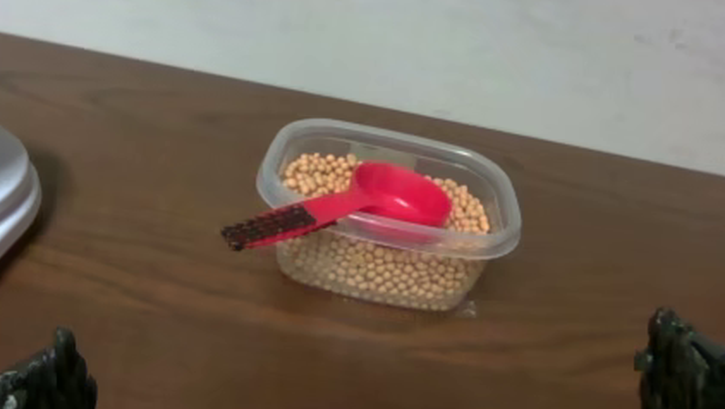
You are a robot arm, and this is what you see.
[request] Which is the more distant of the point at [167, 318] and the point at [535, 311]?
a) the point at [535, 311] b) the point at [167, 318]
[reply] a)
[request] From the camera, how far is the point at [542, 36]?
a) 56.4 cm b) 118.7 cm
[reply] a)
[request] Given the point at [669, 148] and the point at [421, 354], return the one farther from the camera.
a) the point at [669, 148] b) the point at [421, 354]
[reply] a)
[request] Camera-to-point at [672, 236] range?
a) 49.9 cm b) 34.0 cm c) 73.5 cm d) 23.1 cm
[reply] a)
